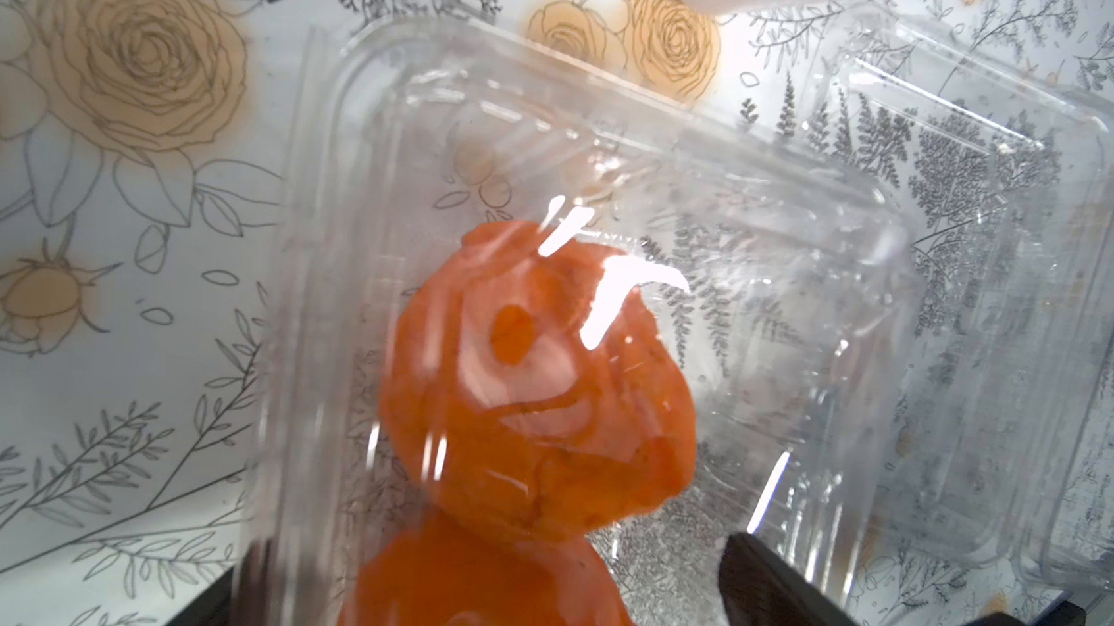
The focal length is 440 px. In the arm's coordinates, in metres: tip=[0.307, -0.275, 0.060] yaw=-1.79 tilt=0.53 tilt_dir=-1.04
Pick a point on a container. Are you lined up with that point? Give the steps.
Container: at (991, 150)
Where the gripper would land: (445, 466)
Error right in the picture ≈ 0.281 m
Error up in the picture ≈ 0.106 m
Picture right, in the arm's axes = (cos(yaw), sin(yaw)) = (cos(-1.79), sin(-1.79)) = (-0.217, -0.976)
Picture up, in the arm's axes = (-sin(yaw), cos(yaw)) = (0.976, -0.217)
Move = error right × picture right + error up × picture up = 0.281 × (-0.217, -0.976) + 0.106 × (0.976, -0.217) = (0.042, -0.297) m
Target = tip + move = (0.307, -0.275) + (0.042, -0.297) = (0.349, -0.572) m
Length of the move = √(0.042² + (-0.297)²) = 0.300 m
Lined up (within 0.02 m)? 0.300 ≥ 0.02, so no
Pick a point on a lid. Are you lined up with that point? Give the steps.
Lid: at (456, 131)
Where the gripper would land: (445, 466)
Error right in the picture ≈ 0.004 m
Error up in the picture ≈ 0.091 m
Picture right, in the arm's axes = (cos(yaw), sin(yaw)) = (cos(-1.79), sin(-1.79)) = (-0.217, -0.976)
Picture up, in the arm's axes = (-sin(yaw), cos(yaw)) = (0.976, -0.217)
Move = error right × picture right + error up × picture up = 0.004 × (-0.217, -0.976) + 0.091 × (0.976, -0.217) = (0.088, -0.024) m
Target = tip + move = (0.307, -0.275) + (0.088, -0.024) = (0.395, -0.299) m
Length of the move = √(0.088² + (-0.024)²) = 0.091 m
Lined up (within 0.02 m)? 0.091 ≥ 0.02, so no
